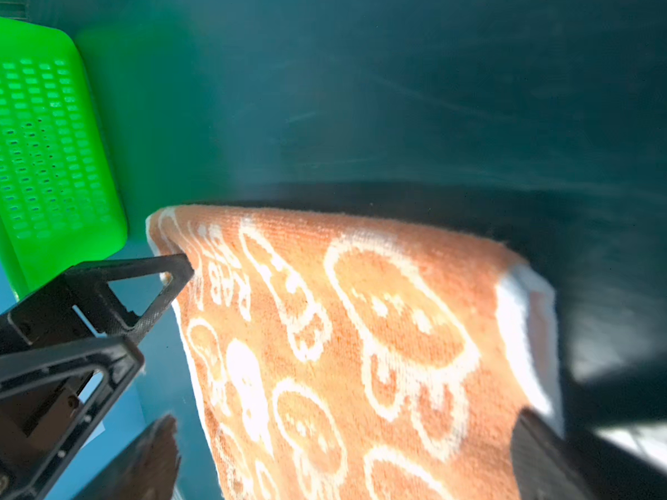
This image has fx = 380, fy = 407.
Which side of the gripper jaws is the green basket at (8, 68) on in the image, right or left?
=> Left.
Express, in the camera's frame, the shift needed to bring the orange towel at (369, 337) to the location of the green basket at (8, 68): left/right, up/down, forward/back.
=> Left by 270 millimetres, up by 149 millimetres and forward by 173 millimetres.
